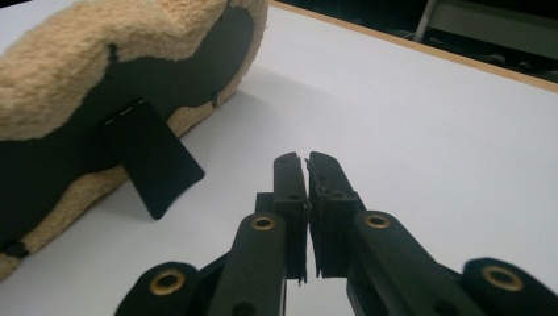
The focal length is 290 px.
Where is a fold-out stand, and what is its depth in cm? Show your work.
Location: (154, 163)
Opposite edges: (117, 115), (179, 195)
Size in the image = sqrt((179 - 117)^2 + (195 - 115)^2) = 101 px
Real size ≈ 7.1 cm
Depth = focal length * real size / size in the image = 290 * 7.1 / 101 = 20.4 cm
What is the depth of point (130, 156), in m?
0.197
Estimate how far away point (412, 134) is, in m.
0.275
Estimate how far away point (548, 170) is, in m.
0.256
